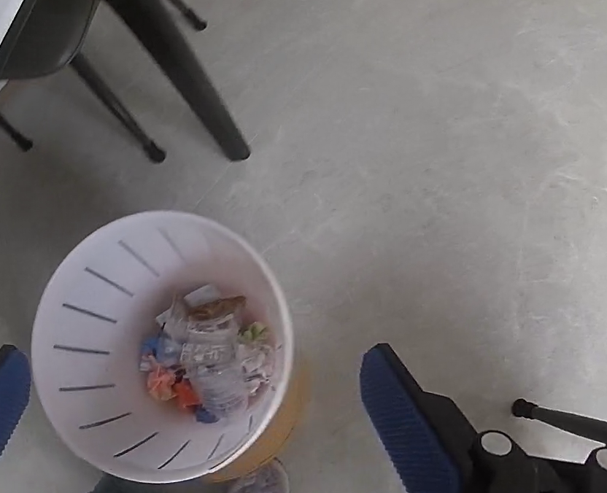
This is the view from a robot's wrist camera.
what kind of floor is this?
It's a smooth grey floor with faint lighter marks.
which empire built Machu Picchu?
The Inca Empire built it in the 15th century.
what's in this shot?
A white slotted bin with crumpled plastic and other rubbish in it, seen from above between two blue-padded gripper fingers, with dark furniture legs nearby.
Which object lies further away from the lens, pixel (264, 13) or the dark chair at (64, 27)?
Pixel (264, 13).
